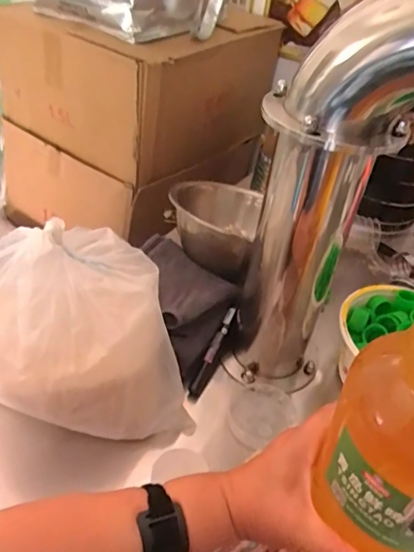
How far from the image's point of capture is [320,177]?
47.0 cm

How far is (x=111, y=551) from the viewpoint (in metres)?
0.37

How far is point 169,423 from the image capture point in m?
0.57

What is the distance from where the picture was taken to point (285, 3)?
3.570 feet

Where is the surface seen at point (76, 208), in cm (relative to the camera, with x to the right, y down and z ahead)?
(-28.7, -15.0, 104.2)

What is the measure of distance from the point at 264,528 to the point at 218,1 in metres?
0.89

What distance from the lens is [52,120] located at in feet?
3.44

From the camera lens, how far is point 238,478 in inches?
16.65

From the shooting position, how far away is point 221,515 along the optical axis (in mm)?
405

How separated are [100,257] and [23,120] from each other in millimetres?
740

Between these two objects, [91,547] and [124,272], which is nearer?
[91,547]

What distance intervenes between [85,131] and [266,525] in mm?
896

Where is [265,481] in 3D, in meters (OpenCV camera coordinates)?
(0.048, 0.167, 0.412)

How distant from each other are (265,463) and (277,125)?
0.996ft

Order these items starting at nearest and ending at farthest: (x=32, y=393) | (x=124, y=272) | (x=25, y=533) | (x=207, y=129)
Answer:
(x=25, y=533) → (x=32, y=393) → (x=124, y=272) → (x=207, y=129)

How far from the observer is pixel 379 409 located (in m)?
0.32

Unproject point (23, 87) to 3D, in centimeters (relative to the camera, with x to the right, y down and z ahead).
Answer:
(-40.4, -41.7, 102.0)

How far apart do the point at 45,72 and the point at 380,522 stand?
0.94 metres

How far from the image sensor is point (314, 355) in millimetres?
687

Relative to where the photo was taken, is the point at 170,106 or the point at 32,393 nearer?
the point at 32,393

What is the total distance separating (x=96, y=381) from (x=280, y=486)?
0.20 metres

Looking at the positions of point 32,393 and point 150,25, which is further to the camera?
point 150,25

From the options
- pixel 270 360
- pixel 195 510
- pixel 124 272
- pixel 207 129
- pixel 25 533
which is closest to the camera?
pixel 25 533
